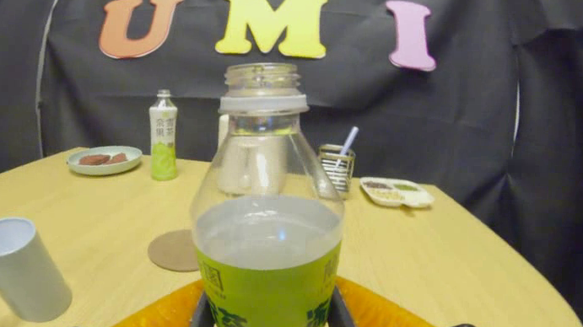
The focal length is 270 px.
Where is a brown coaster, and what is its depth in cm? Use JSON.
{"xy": [173, 253], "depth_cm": 29.6}
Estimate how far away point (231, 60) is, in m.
0.727
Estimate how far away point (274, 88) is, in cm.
9.6
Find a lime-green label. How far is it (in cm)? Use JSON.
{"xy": [270, 302], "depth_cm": 9.2}
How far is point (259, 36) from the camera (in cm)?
70.4
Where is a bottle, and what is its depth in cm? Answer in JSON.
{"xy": [267, 211], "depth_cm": 9.1}
